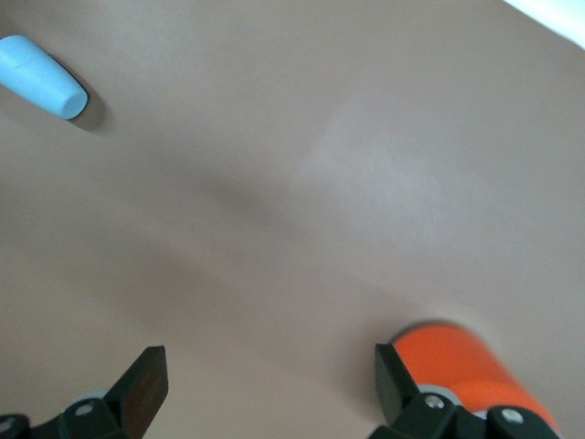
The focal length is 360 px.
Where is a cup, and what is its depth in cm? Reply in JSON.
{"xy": [41, 77], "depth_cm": 48.2}
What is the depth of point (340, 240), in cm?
54.4
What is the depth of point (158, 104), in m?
0.536
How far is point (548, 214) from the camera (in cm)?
51.4
